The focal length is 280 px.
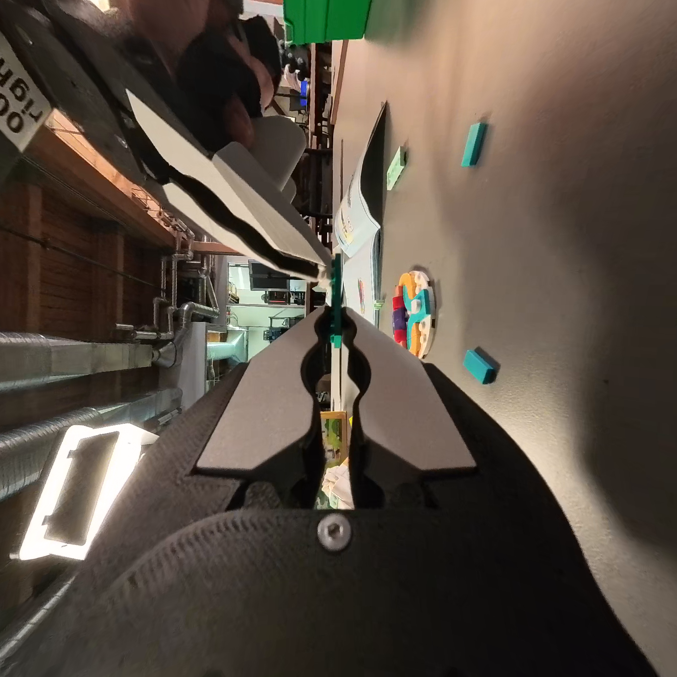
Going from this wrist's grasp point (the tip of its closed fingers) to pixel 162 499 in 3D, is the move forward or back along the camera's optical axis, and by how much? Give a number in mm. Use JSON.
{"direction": "back", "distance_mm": 94}

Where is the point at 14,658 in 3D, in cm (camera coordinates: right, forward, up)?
(-227.6, 199.4, -224.6)

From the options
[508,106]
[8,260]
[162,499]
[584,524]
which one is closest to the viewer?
[162,499]

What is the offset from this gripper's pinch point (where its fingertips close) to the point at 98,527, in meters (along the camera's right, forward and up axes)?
(-0.405, 0.327, -0.334)

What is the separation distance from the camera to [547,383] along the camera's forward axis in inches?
3.56

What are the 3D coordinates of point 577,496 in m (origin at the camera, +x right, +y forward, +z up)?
(0.068, 0.080, -0.045)

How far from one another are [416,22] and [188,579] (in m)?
0.313

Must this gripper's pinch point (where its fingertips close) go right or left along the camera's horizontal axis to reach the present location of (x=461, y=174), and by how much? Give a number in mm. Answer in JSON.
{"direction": "right", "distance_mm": 61}

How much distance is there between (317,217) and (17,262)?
2.712 m

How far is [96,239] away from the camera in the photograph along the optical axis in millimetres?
3741

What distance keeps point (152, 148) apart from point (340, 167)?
515 millimetres

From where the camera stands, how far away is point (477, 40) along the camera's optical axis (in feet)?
0.423

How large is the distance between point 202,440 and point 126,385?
4960 millimetres

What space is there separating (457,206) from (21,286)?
3.739m

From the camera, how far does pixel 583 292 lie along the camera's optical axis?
0.079m

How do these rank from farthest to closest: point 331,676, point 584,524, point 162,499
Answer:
point 584,524 → point 162,499 → point 331,676

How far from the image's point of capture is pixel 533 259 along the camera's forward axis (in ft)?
0.317

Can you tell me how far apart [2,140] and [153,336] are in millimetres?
4534

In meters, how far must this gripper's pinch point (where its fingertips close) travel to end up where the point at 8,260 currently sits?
3.787

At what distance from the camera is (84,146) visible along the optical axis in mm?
3126

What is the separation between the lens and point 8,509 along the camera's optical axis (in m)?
2.405

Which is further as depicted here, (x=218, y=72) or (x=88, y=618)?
(x=218, y=72)

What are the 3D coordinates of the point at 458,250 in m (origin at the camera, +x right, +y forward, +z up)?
(0.060, 0.142, 0.044)

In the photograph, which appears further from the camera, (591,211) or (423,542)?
(591,211)

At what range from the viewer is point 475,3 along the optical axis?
0.131 m

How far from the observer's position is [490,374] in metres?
0.117
